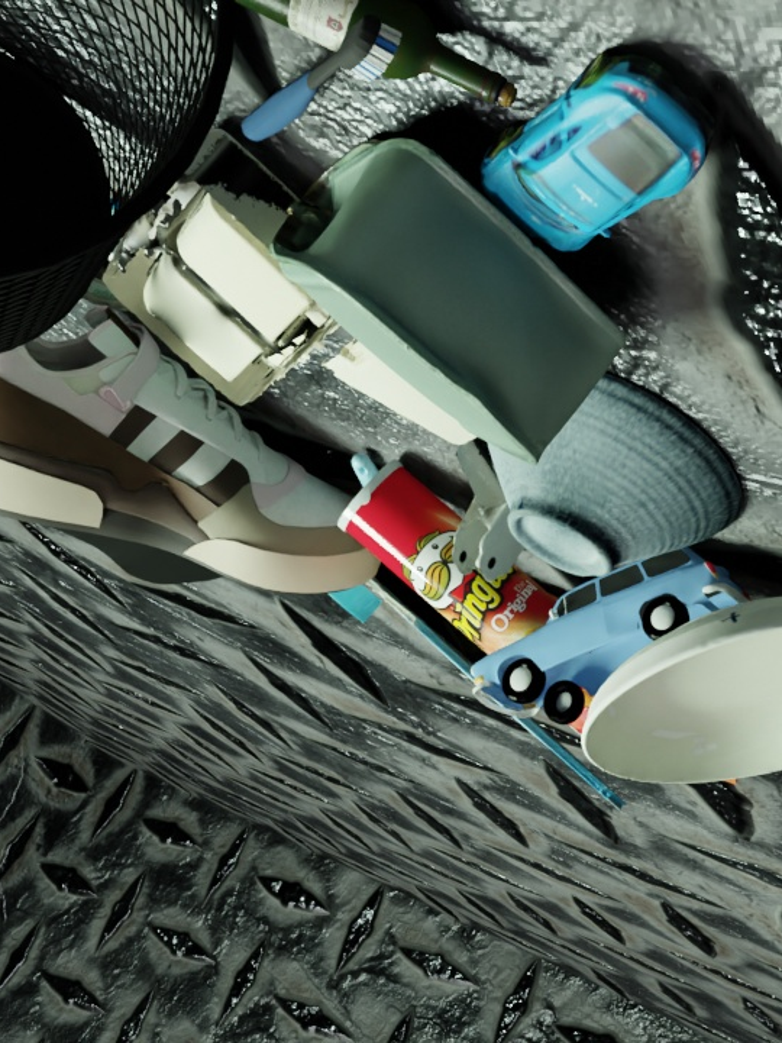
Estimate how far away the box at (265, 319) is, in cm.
62.2
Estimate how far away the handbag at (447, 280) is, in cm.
51.6
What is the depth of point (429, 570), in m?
0.740
